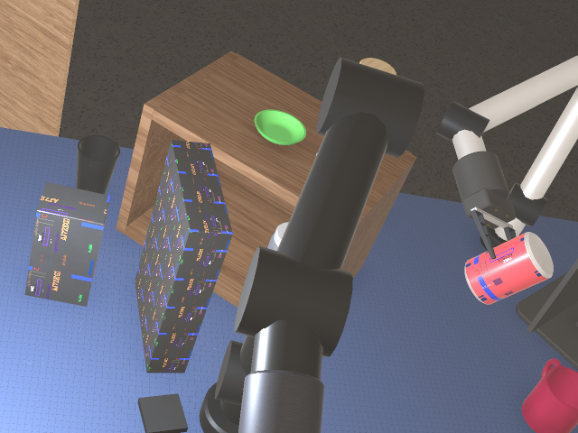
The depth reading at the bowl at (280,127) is 1.27 metres.
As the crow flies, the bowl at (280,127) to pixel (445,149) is 2.05 metres.
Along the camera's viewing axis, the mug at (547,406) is 1.29 metres out.
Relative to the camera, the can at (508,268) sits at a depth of 1.22 metres.
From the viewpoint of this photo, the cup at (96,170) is 1.35 metres away.
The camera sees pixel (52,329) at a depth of 1.19 metres.
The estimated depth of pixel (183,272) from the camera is 1.06 metres.
